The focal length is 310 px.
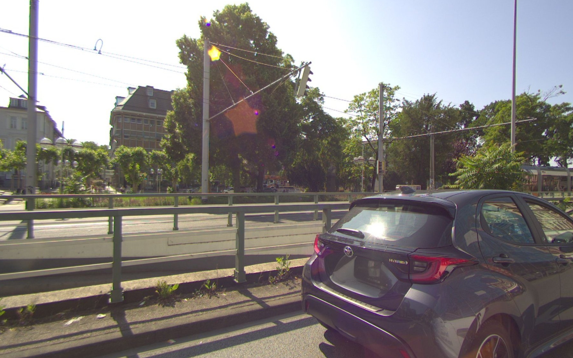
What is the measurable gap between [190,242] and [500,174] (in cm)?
850

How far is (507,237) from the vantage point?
2.47 metres

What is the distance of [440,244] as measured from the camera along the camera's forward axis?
139 inches

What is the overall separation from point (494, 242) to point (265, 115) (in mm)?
20844

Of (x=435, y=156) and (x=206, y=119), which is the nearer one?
(x=206, y=119)

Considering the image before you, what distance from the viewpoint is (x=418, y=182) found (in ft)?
123

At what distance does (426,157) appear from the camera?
37.0 metres

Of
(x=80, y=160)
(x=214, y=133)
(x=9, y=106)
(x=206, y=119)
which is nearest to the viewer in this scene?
(x=206, y=119)

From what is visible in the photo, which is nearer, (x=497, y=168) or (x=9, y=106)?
(x=497, y=168)

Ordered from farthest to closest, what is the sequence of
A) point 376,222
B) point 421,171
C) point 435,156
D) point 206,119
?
point 421,171 → point 435,156 → point 206,119 → point 376,222

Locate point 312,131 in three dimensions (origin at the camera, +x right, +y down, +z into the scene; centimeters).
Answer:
(332, -577, 4003)

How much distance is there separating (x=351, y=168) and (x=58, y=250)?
166 feet

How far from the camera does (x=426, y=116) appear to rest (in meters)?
36.5

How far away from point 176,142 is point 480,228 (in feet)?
74.6

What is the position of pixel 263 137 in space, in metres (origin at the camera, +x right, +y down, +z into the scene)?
(-1.74, -2.99, 23.67)

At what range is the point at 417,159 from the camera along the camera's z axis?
122 ft

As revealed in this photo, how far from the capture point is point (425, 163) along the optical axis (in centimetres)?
3730

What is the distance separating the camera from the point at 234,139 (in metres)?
23.6

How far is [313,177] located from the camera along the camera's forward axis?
49655 millimetres

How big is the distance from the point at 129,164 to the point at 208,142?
2855cm

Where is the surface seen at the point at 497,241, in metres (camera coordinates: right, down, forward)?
(1.55, 0.44, 2.28)

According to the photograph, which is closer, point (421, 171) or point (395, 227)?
point (395, 227)

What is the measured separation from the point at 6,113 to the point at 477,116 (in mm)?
94581
